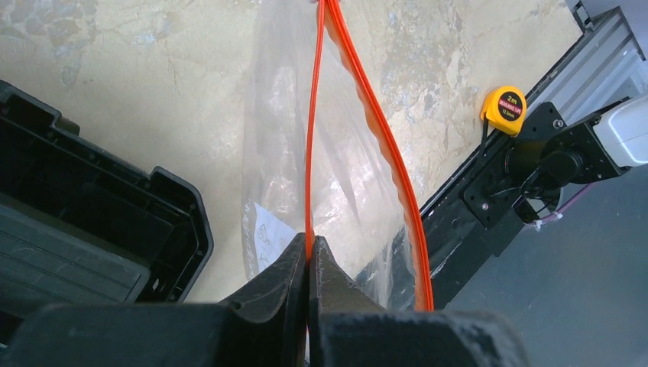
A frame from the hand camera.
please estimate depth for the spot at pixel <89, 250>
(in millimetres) About 162 millimetres.
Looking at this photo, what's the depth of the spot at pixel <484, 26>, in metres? About 0.447 metres.
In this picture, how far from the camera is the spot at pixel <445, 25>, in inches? About 16.9 inches.
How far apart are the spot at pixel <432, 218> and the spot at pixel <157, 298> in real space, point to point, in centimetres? About 32.9 centimetres.
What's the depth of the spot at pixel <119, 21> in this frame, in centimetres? About 32.7 centimetres.
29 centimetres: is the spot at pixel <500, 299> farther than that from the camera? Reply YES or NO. YES.
